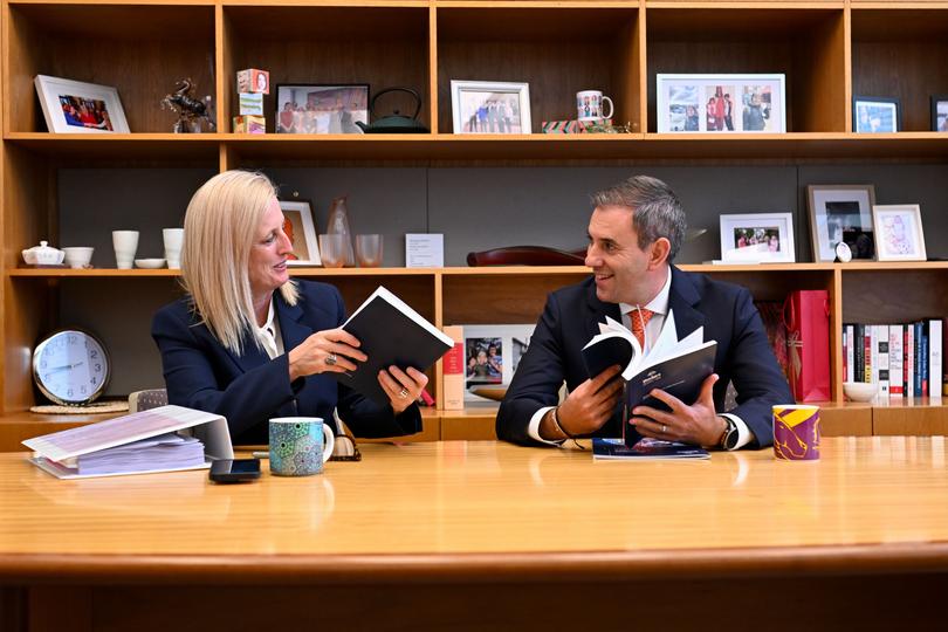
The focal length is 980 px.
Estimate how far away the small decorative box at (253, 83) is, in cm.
321.9
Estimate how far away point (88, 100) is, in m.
3.334
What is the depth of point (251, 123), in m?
3.201
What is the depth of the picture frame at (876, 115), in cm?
343.6
